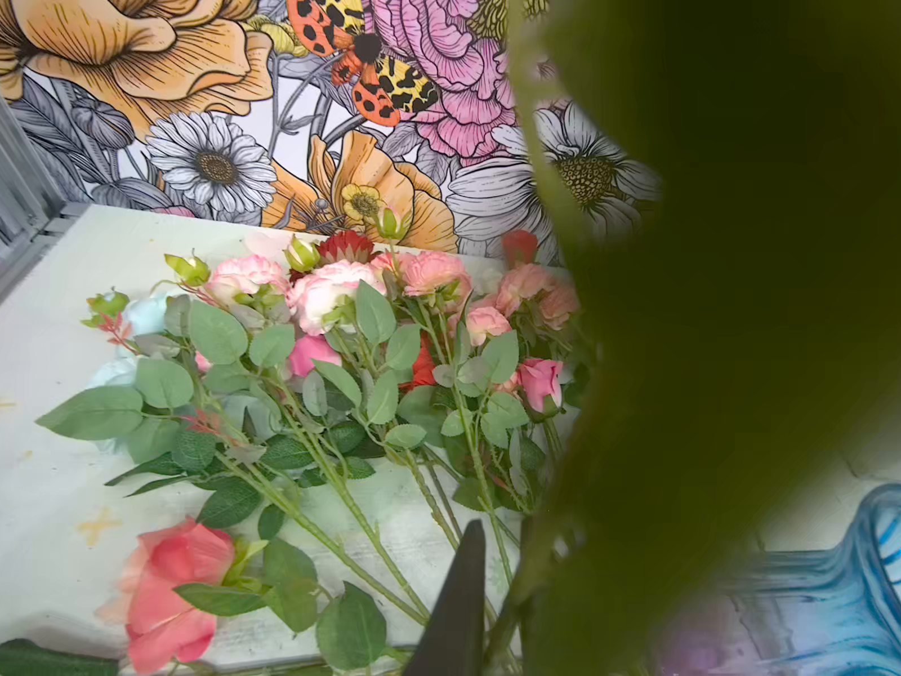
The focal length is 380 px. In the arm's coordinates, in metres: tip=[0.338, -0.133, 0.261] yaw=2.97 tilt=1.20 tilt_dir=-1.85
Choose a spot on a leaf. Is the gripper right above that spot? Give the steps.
Leaf: at (99, 414)
Where the gripper would land: (416, 633)
Offset right in the image ≈ -0.237 m
Offset up in the image ≈ 0.107 m
Image right, in the arm's axes = (cos(yaw), sin(yaw)) = (cos(2.97), sin(2.97)) = (-0.985, 0.171)
Image up, in the arm's axes = (-sin(yaw), cos(yaw)) = (-0.171, -0.985)
Move = offset right * image right + offset up * image up = -0.237 * (-0.985, 0.171) + 0.107 * (-0.171, -0.985) = (0.215, -0.146) m
New position = tip + move = (0.338, -0.133) + (0.215, -0.146) = (0.553, -0.279) m
Distance to move = sqrt(0.215^2 + (-0.146)^2) = 0.260 m
Lined up (within 0.02 m)? 0.260 >= 0.02, so no
